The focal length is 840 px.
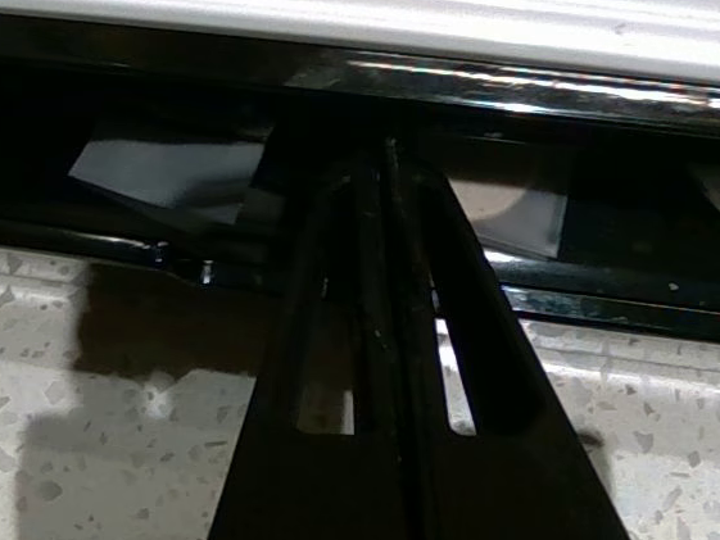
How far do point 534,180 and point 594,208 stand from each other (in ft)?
0.048

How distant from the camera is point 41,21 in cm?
10.9

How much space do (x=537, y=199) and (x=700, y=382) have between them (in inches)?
2.07

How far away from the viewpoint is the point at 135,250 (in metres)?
0.116

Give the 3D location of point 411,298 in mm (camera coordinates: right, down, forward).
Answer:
(6, 3, 101)

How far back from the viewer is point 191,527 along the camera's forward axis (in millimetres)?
163

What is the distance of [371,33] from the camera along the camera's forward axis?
0.360 ft

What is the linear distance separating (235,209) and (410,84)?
0.046 meters

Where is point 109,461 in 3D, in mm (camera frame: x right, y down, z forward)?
(-50, 38, 165)

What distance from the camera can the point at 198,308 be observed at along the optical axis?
0.561ft

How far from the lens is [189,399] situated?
168 mm

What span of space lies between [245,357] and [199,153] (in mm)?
46

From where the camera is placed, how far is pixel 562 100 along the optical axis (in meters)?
0.108

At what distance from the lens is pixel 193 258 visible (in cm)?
12.1

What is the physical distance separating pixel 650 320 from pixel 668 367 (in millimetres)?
60

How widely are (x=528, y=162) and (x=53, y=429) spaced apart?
0.350 feet

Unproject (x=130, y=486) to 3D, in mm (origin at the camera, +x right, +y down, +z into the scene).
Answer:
(-46, 43, 164)

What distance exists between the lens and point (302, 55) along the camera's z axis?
109 mm
